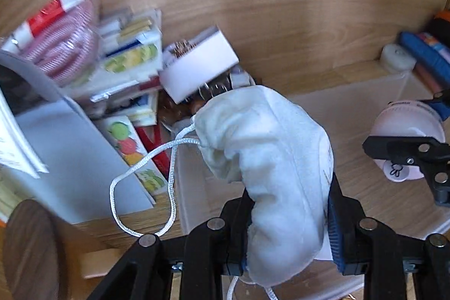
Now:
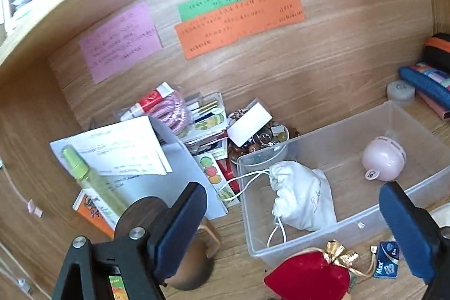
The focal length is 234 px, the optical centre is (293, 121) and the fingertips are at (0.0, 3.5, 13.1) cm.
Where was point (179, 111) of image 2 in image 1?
[81, 35]
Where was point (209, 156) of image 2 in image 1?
[125, 121]
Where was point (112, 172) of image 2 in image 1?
out of view
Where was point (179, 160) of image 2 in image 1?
[69, 130]
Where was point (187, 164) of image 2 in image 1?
[82, 136]
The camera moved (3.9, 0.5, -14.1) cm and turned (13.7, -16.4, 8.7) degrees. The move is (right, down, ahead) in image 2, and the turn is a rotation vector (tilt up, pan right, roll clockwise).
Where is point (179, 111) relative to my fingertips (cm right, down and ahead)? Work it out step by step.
In image 1: (81, 35)
Lens distortion: too large to triangulate
Depth by eye: about 28.9 cm
Right of the camera: about -15.4 cm
Down from the camera: about -1.4 cm
Offset = (right, down, depth) - fingertips = (-15.4, -1.4, 28.9) - (0.0, 3.5, 13.1) = (-15.4, -4.9, 15.8) cm
Between the fingers? no
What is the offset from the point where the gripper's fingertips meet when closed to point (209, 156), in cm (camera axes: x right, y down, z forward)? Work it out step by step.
In image 1: (125, 121)
Lens distortion: noticeable, but triangulation still works here
Without the rotation = (125, 121) rotated by (-13.7, 16.4, -8.7) degrees = (213, 192)
Shift in y = 192 - 156 = 36 px
Pixels from centre = 192 - 121 = 71 px
Depth = (focal length * move down - pixels from centre * move ahead) / shift = (234 * 0.5 - 71 * (-14.1)) / 36 = (117 - (-1001.1)) / 36 = 1118.1 / 36 = 31.1 cm
Right of the camera: about -11.7 cm
Down from the camera: about 4.9 cm
Offset = (right, down, depth) - fingertips = (-11.7, 4.9, 31.1) - (0.0, 3.5, 13.1) = (-11.7, 1.4, 18.0) cm
Between the fingers? no
